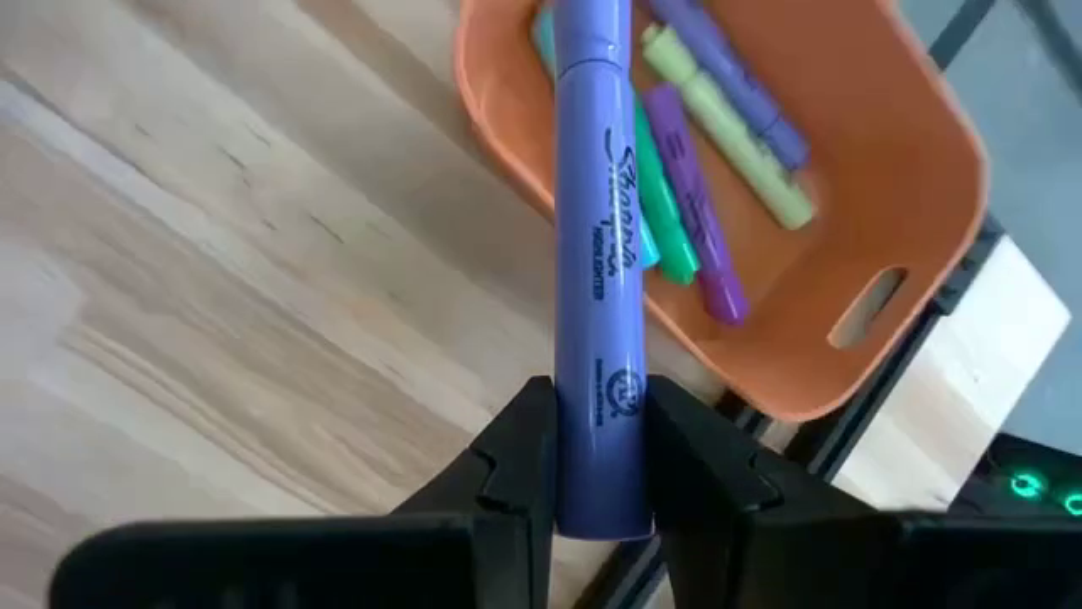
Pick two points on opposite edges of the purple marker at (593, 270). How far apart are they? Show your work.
Physical size ~ 1.6 cm
Edges: (556, 270), (642, 270)
Size in pixels = 642 - 556 = 86 px
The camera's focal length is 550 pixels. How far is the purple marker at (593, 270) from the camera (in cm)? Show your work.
Distance from the camera = focal length * physical size / size in pixels = 550 * 1.6 / 86 = 10.2 cm
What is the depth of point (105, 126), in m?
0.206
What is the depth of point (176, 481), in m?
0.226
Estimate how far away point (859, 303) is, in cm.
25.8
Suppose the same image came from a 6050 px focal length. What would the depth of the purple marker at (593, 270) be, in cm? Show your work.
Distance from the camera = focal length * physical size / size in pixels = 6050 * 1.6 / 86 = 112.6 cm
